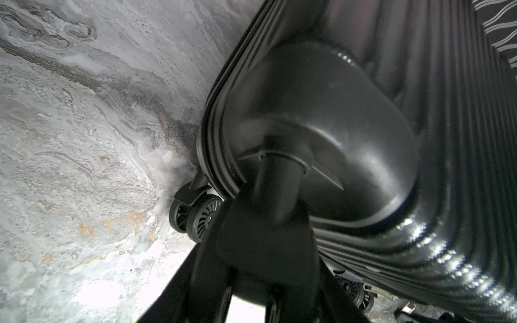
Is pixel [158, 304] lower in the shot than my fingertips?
yes
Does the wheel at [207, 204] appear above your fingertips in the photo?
yes
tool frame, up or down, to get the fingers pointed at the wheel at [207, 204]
down
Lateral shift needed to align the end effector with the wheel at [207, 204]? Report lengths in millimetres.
left: 59
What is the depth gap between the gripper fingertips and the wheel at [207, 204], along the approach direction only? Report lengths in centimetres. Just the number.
10.8
